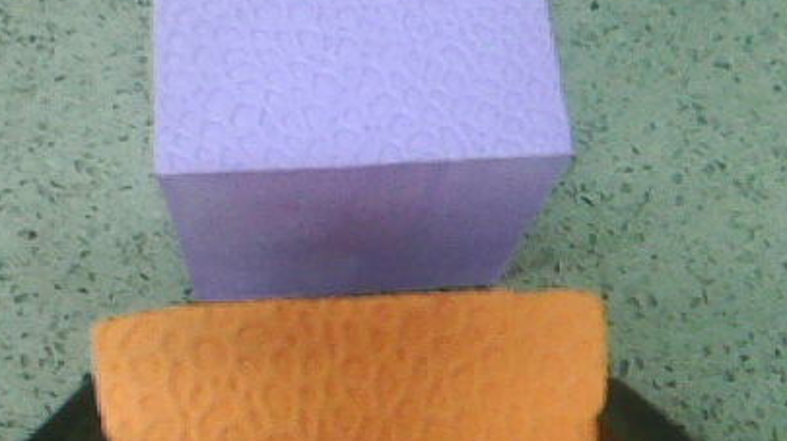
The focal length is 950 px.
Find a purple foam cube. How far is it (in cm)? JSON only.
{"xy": [364, 125], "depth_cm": 13.8}
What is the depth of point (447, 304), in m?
0.104
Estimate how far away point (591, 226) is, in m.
0.198
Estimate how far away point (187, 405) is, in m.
0.099
